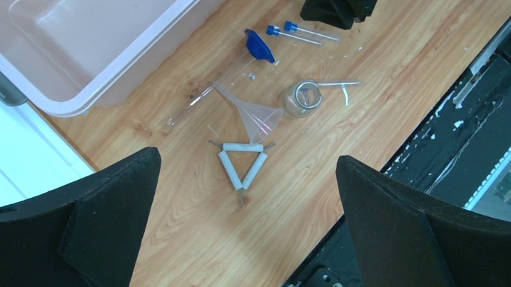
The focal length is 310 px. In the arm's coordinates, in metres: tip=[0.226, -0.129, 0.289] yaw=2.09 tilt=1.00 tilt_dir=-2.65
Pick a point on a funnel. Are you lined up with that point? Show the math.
Funnel: pixel (260, 116)
Going straight down, the gripper lands at: (240, 157)
Gap right in the picture ≈ 0.025 m
Gap up in the picture ≈ 0.055 m
Picture right, in the arm's axes = (cos(yaw), sin(yaw)) = (cos(2.09), sin(2.09)) = (-0.496, 0.868)
Picture up, in the arm's axes = (-sin(yaw), cos(yaw)) = (-0.868, -0.496)
Move = gap right * picture right + gap up * picture up = 0.025 * (-0.496, 0.868) + 0.055 * (-0.868, -0.496) = (-0.060, -0.006) m
Goal = tip + move = (0.226, -0.129) + (-0.060, -0.006) = (0.166, -0.135) m
Length of the move = sqrt((-0.060)^2 + (-0.006)^2) = 0.060 m
Lined up (within 0.02 m)? 0.060 >= 0.02, so no
